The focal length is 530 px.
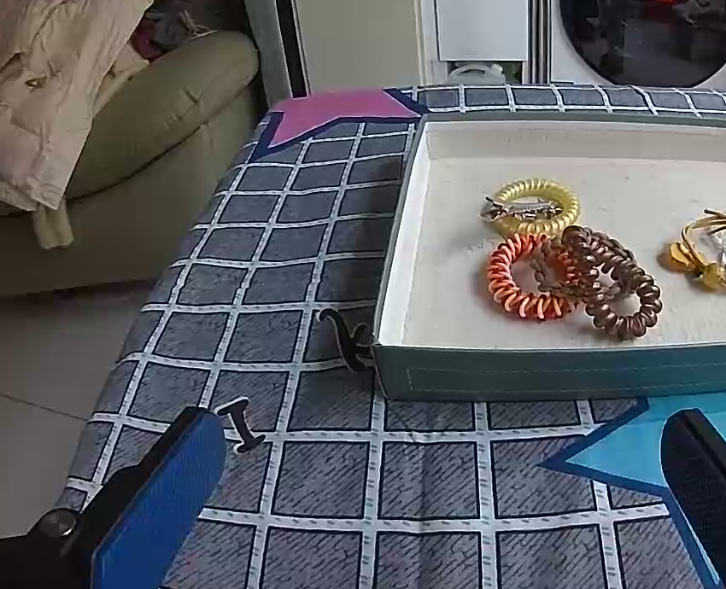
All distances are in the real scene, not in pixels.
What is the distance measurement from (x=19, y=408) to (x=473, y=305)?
114.7 cm

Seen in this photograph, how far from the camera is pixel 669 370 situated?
0.180 metres

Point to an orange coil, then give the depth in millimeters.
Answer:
(518, 279), 254 millimeters

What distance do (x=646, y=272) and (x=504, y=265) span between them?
0.077 metres

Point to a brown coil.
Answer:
(612, 283)

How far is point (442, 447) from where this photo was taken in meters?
0.200

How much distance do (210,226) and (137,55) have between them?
798 mm

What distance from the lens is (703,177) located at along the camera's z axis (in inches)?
11.76

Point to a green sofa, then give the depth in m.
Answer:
(113, 155), 0.842 m

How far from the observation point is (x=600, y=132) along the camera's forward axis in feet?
1.062

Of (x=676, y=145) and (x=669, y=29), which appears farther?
(x=669, y=29)

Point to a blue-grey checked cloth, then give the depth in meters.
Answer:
(437, 531), 0.174 meters

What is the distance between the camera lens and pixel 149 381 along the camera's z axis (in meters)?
0.253

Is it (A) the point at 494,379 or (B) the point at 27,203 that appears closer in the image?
(A) the point at 494,379

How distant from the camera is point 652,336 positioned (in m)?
0.214

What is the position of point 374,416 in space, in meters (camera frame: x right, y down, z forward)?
(0.004, 0.051, 0.217)

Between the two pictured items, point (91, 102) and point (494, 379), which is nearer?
point (494, 379)

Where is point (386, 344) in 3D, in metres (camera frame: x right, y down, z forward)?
(0.009, 0.020, 0.213)

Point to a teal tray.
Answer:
(651,369)

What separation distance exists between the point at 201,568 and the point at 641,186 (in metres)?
0.323

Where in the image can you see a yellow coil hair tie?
(535, 202)

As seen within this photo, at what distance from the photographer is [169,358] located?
0.264 metres

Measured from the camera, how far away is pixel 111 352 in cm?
106.8
